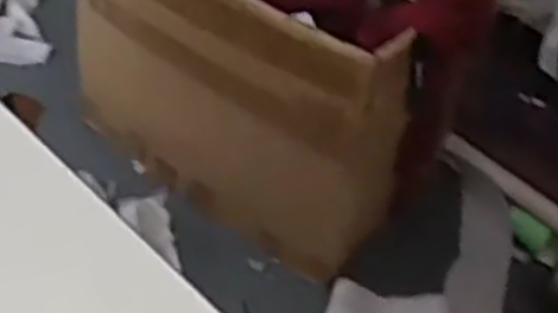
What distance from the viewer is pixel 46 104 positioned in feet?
6.23

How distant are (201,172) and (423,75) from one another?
0.45m

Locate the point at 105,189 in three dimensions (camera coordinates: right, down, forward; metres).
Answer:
(-0.330, 0.062, 1.754)

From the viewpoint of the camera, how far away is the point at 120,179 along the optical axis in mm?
1762

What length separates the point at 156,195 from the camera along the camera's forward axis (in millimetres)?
1711

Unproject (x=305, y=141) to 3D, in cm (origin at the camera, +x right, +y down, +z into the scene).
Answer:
(4.3, -2.4, 148.2)

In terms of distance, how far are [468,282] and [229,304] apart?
0.42 metres

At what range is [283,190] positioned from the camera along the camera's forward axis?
1571 millimetres

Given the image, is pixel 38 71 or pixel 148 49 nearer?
pixel 148 49

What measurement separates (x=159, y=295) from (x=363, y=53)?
793 mm

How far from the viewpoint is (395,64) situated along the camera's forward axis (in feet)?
4.37

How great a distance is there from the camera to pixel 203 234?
1.68 m

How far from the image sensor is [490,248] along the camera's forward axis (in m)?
1.72

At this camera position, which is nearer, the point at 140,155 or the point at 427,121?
the point at 427,121

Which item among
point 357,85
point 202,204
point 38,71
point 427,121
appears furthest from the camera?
point 38,71

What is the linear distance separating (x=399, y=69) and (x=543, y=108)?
549 mm

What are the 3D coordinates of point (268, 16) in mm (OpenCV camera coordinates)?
(-15, -203, 1326)

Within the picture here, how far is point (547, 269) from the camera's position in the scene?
1589 mm

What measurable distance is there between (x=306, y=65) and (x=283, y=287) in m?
0.46

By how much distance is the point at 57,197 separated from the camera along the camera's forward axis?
2.018 ft

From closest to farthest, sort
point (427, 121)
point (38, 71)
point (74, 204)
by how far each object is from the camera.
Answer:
point (74, 204) < point (427, 121) < point (38, 71)

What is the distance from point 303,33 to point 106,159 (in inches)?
25.09

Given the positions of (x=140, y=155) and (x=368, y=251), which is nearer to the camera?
(x=368, y=251)
